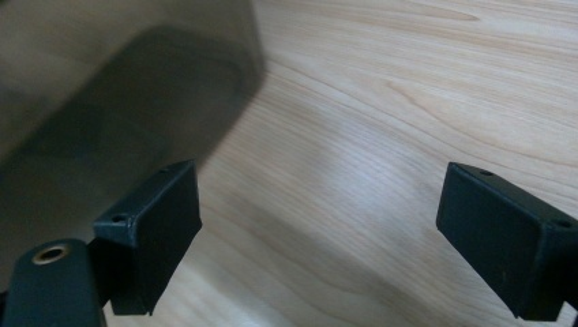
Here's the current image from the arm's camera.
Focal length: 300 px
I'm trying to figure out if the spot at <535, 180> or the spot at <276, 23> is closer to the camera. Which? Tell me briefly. The spot at <535, 180> is nearer the lens.
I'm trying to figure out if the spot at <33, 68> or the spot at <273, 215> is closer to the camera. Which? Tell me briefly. The spot at <273, 215> is nearer the lens.
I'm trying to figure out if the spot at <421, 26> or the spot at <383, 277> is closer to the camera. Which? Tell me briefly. The spot at <383, 277> is nearer the lens.
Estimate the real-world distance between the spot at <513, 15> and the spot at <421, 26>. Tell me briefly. About 1.8 in, straight-line.
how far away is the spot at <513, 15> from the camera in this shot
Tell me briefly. It's roughly 6.1 in from the lens.
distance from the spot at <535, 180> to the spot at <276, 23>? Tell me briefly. About 6.4 in.
